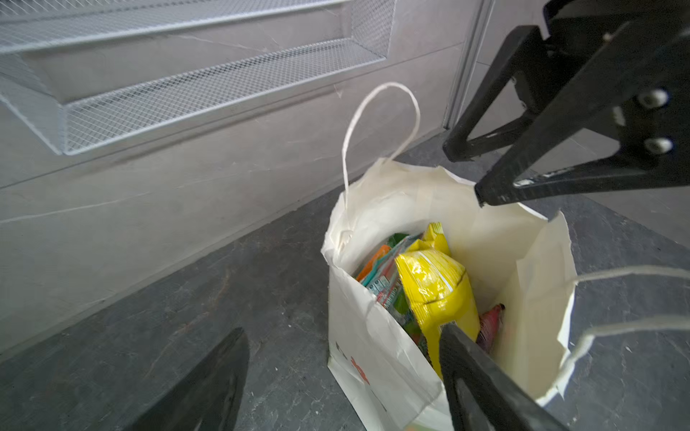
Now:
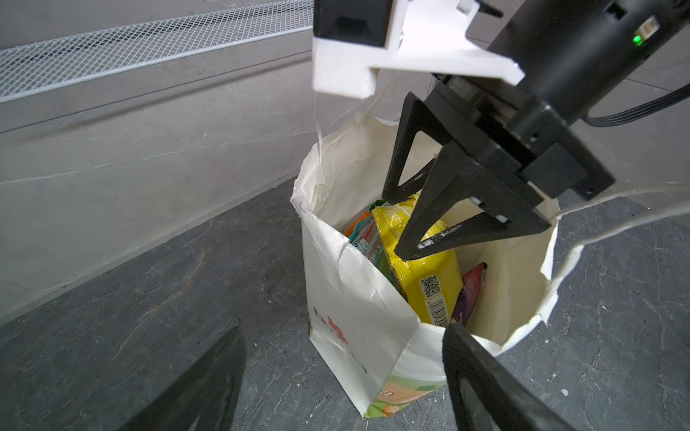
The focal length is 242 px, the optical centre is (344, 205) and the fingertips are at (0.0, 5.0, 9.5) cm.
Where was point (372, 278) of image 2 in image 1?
[398, 338]
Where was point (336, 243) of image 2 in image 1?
[365, 300]
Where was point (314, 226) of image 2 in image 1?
[345, 281]
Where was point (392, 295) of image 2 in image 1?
[418, 358]
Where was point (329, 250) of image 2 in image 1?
[358, 305]
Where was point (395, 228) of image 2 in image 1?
[416, 275]
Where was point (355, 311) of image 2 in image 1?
[380, 362]
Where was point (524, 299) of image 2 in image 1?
[543, 362]
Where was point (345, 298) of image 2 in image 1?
[371, 349]
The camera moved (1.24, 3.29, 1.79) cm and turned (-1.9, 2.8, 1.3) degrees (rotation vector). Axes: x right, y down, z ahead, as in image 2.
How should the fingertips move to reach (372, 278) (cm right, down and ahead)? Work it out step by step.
Match in image 1: (398, 338)
Lens distortion: small, but non-square pixels can throw off triangulation
Depth ≈ 13.5 cm
Right of the camera ≈ 1.6 cm
Down from the camera ≈ 3.8 cm
From the fingertips = (right, down, depth) − fingertips = (1.6, 3.8, 13.5) − (0.0, 5.0, 9.5) = (1.6, -1.2, 4.0) cm
Between the fingers? no
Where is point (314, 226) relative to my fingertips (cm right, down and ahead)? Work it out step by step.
Match in image 1: (345, 281)
Lens distortion: small
With the camera's turn undone = (345, 281) rotated by (1.9, -2.8, -1.3) degrees = (335, 272)
Shift in y = 272 − 226 = 46 px
Pixels from centre = 272 − 205 = 67 px
Depth = (focal length × move down − pixels from centre × move ahead) / shift = (242 × 3.29 − 67 × 1.79) / 46 = (796.18 − 119.93) / 46 = 676.25 / 46 = 14.7 cm
Right of the camera = (x − centre x) × depth / focal length = (314 − 344) × 14.7 / 242 = -1.8 cm
Down from the camera = (y − centre y) × depth / focal length = (226 − 205) × 14.7 / 242 = 1.3 cm
From the fingertips = (right, down, depth) − fingertips = (-1.8, 1.3, 14.7) − (0.0, 5.0, 9.5) = (-1.8, -3.7, 5.2) cm
Between the fingers? no
